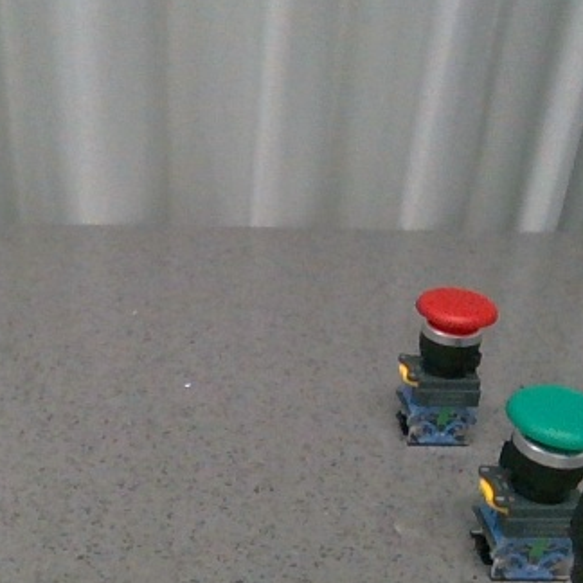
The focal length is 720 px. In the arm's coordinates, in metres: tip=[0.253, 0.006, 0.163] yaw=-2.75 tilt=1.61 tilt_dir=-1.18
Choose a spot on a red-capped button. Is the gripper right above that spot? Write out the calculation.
Red-capped button: pixel (454, 312)
Where the gripper would land: below the image
Offset right in the image: about 0.116 m
Offset up in the image: about 0.232 m
Image right, in the arm's axes = (cos(yaw), sin(yaw)) = (cos(-2.75), sin(-2.75)) = (-0.924, -0.382)
Image up, in the arm's axes = (-sin(yaw), cos(yaw)) = (0.382, -0.924)
Move = offset right * image right + offset up * image up = 0.116 * (-0.924, -0.382) + 0.232 * (0.382, -0.924) = (-0.019, -0.259) m
Goal = tip + move = (0.253, 0.006) + (-0.019, -0.259) = (0.234, -0.253) m
Distance to move = sqrt((-0.019)^2 + (-0.259)^2) = 0.260 m
Lined up (within 0.02 m)? 0.260 >= 0.02, so no
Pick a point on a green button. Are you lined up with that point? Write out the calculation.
Green button: pixel (558, 416)
Where the gripper would land: below the image
Offset right in the image: about 0.128 m
Offset up in the image: about 0.145 m
Image right, in the arm's axes = (cos(yaw), sin(yaw)) = (cos(-2.75), sin(-2.75)) = (-0.924, -0.382)
Image up, in the arm's axes = (-sin(yaw), cos(yaw)) = (0.382, -0.924)
Move = offset right * image right + offset up * image up = 0.128 * (-0.924, -0.382) + 0.145 * (0.382, -0.924) = (-0.063, -0.183) m
Goal = tip + move = (0.253, 0.006) + (-0.063, -0.183) = (0.190, -0.177) m
Distance to move = sqrt((-0.063)^2 + (-0.183)^2) = 0.194 m
Lined up (within 0.02 m)? 0.194 >= 0.02, so no
